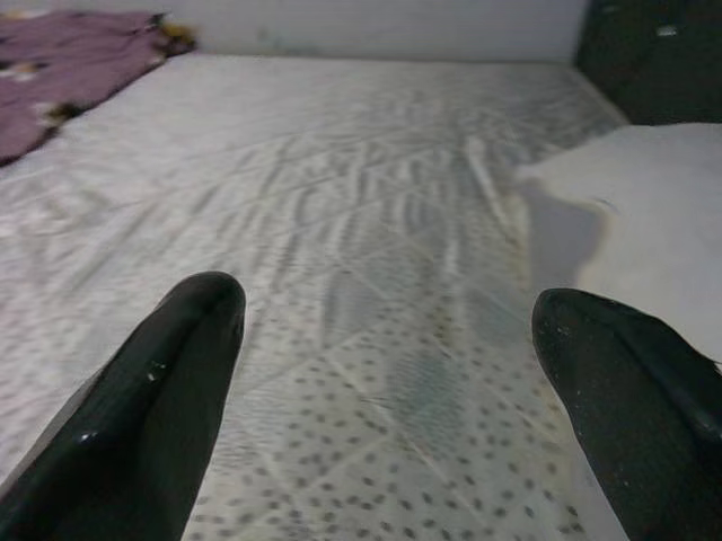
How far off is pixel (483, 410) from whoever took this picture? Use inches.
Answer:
15.7 in
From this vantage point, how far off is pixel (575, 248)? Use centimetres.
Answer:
40.6 cm
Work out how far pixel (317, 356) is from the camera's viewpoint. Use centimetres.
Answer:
44.1 cm
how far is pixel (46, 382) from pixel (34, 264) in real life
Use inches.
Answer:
8.2 in
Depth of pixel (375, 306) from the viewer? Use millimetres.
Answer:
499 mm
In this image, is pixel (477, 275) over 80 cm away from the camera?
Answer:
No
